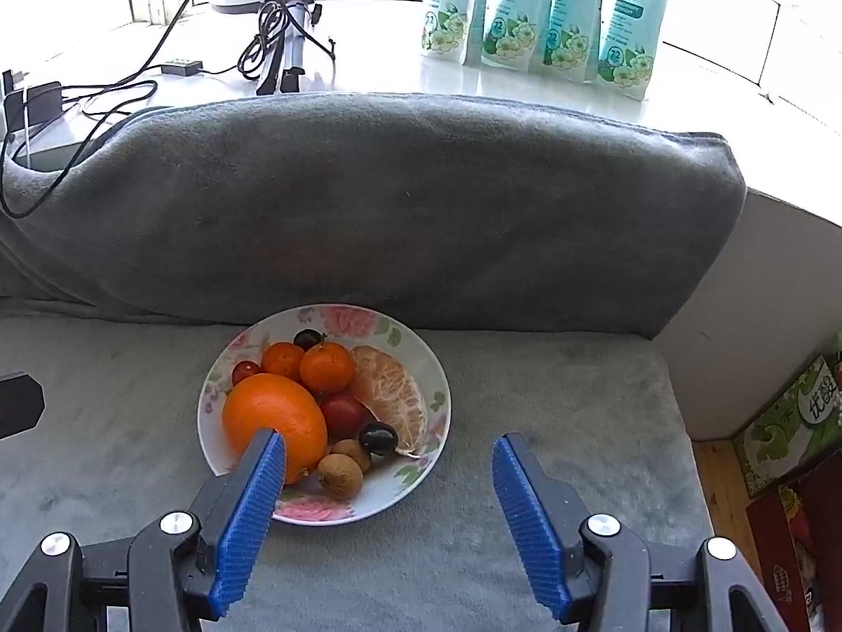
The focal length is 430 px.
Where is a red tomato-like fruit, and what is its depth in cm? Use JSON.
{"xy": [345, 413], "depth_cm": 28.9}
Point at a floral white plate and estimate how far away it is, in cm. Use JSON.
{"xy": [303, 505], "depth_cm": 25.1}
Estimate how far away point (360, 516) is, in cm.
23.9
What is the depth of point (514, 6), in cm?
31.1
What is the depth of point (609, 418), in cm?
31.3
